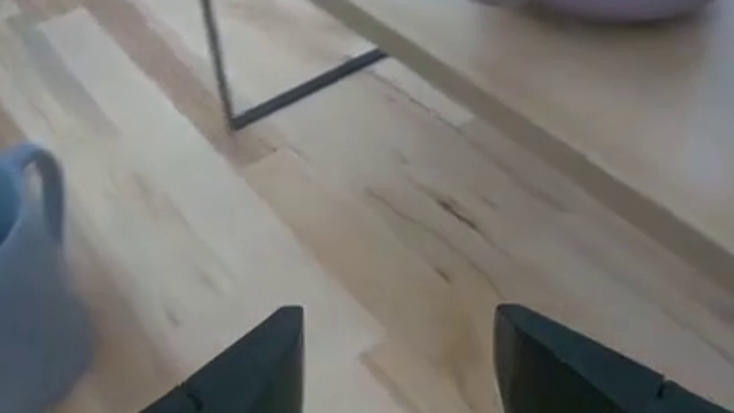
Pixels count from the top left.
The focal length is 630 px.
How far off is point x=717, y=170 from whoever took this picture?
17.6 cm or so.
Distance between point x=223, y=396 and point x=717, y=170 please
15.7 cm
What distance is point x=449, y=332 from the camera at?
31.2 cm.
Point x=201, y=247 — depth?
It's about 35.1 cm away.
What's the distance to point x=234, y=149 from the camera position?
Close to 40.6 cm.
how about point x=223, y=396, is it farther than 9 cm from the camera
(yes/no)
No
